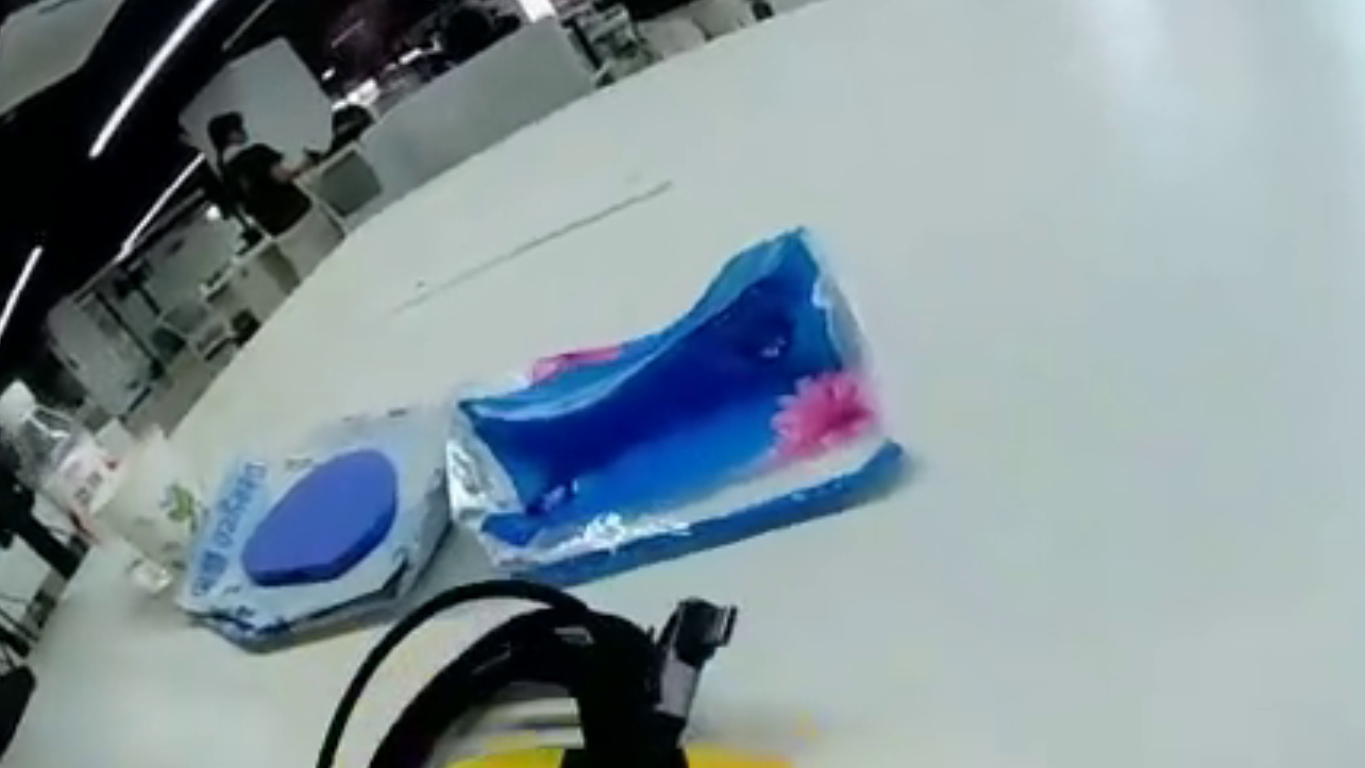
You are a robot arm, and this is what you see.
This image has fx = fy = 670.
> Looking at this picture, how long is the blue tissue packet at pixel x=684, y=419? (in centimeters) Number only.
13.3
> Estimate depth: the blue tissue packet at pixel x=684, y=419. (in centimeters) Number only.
20.8
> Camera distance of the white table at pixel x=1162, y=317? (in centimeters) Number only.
14.6
